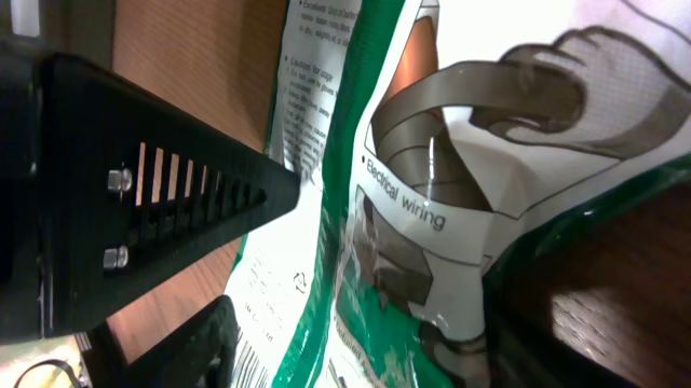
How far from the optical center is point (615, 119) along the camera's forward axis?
0.218 ft

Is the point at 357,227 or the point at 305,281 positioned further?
the point at 305,281

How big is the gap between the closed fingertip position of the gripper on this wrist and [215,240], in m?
0.048

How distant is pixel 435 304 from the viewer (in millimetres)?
86

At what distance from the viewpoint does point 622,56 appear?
0.066 metres

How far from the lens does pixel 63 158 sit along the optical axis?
0.072 m

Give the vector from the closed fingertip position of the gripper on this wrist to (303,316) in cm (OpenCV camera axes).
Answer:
(-1.5, 1.6, 4.8)

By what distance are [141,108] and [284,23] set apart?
0.238ft

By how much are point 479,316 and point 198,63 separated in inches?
7.01

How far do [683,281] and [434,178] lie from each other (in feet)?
0.168

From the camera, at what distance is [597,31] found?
0.223 ft

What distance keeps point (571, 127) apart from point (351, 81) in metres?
0.059

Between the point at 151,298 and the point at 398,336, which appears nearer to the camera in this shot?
the point at 398,336

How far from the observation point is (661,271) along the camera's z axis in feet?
0.226

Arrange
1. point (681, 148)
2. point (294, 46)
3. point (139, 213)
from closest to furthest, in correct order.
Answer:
point (681, 148) → point (139, 213) → point (294, 46)

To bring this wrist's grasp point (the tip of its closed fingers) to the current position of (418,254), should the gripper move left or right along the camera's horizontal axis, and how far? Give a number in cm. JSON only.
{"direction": "right", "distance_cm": 1.9}

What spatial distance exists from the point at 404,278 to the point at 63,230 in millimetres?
80

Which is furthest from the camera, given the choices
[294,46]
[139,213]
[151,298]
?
[151,298]

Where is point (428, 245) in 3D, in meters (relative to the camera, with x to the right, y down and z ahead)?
(0.021, 0.013, 0.086)

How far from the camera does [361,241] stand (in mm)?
104

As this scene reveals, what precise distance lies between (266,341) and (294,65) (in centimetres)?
12.5

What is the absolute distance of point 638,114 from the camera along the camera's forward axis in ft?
0.212

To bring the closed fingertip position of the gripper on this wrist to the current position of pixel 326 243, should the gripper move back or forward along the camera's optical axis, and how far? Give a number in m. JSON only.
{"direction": "forward", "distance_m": 0.030}

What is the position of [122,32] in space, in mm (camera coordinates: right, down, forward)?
(-162, -118, 255)

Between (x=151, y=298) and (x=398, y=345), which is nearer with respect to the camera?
(x=398, y=345)

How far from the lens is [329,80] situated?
0.118 m

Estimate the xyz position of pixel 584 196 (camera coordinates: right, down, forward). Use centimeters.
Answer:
(4.9, 0.1, 7.0)
